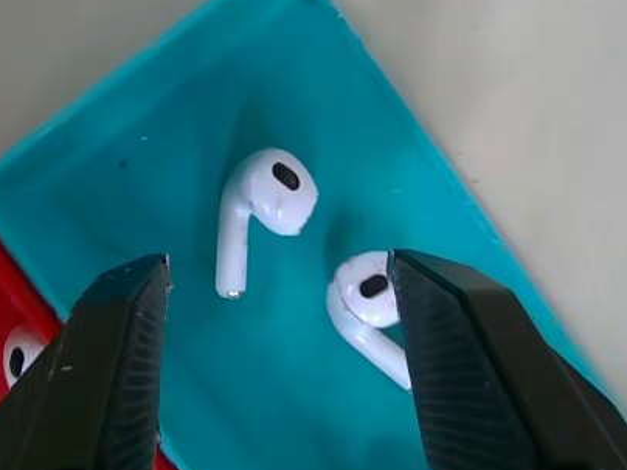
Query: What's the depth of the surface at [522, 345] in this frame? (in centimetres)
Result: 7.2
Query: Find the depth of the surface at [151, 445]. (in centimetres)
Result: 7.9
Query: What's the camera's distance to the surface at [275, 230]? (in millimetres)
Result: 140
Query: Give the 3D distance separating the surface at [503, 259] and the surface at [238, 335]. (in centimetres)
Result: 7.1
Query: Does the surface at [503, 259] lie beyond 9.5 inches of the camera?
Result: no
